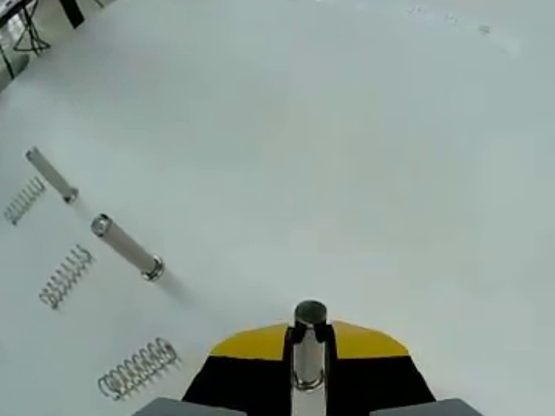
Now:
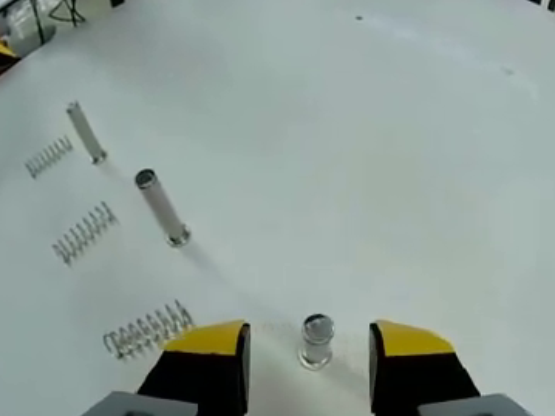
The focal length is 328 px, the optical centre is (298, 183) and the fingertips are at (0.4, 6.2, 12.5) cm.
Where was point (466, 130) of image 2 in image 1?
[444, 103]
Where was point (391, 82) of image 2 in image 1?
[360, 62]
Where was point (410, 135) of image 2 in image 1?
[384, 118]
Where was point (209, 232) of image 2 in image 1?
[181, 260]
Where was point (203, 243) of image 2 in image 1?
[177, 272]
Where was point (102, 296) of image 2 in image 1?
[90, 337]
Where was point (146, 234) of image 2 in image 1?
[121, 272]
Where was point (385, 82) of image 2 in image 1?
[353, 63]
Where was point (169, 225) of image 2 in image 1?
[140, 261]
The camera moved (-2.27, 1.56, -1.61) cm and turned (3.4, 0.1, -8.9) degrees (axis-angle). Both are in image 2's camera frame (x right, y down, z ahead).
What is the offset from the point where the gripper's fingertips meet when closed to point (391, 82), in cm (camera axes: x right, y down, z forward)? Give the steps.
Match in image 1: (360, 62)
Lens distortion: too large to triangulate
Estimated depth ≈ 30.8 cm
Right of the camera ≈ 9.3 cm
Down from the camera ≈ -10.1 cm
From the fingertips = (right, down, depth) − fingertips = (9.3, -10.1, 30.8) − (0.4, 6.2, 12.5) = (8.9, -16.3, 18.3) cm
If I closed now, would that point be between the fingertips? no
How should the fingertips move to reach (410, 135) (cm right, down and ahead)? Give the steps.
Match in image 1: (384, 118)
Lens distortion: too large to triangulate
Estimated depth ≈ 25.7 cm
Right of the camera ≈ 9.2 cm
Down from the camera ≈ -4.0 cm
From the fingertips = (right, down, depth) − fingertips = (9.2, -4.0, 25.7) − (0.4, 6.2, 12.5) = (8.8, -10.2, 13.2) cm
If I closed now, would that point be between the fingertips? no
